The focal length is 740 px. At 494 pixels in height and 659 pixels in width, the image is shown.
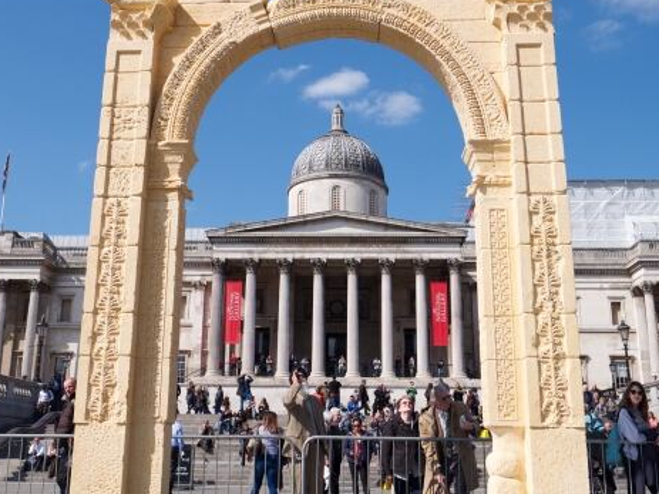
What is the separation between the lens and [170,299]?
8125mm

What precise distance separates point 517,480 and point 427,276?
130 feet

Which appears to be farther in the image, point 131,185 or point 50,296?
point 50,296

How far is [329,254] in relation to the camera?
45.6 meters

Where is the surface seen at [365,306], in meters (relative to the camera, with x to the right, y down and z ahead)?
(2.41, 4.07, 50.53)

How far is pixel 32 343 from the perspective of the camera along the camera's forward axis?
1937 inches

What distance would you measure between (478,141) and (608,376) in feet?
147

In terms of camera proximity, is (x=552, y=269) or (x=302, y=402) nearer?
(x=552, y=269)

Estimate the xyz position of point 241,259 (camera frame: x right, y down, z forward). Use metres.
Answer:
(-5.48, 0.78, 45.48)

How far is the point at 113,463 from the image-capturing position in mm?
7582

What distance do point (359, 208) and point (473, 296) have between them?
10178 mm

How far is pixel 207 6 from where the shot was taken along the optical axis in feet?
28.9

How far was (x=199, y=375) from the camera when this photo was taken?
47.4 m

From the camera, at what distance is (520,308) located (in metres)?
7.80

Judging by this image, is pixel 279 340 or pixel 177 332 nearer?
pixel 177 332

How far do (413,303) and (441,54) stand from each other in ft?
139

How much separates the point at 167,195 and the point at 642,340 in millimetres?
46635

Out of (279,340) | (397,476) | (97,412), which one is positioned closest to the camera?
(97,412)

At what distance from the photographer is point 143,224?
822cm

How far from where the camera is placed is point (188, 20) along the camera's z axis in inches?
346

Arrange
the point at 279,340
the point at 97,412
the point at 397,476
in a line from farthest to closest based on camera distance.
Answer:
the point at 279,340 → the point at 397,476 → the point at 97,412

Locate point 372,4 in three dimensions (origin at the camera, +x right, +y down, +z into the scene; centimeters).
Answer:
(51, -290, 875)

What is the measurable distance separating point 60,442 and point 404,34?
23.3 ft
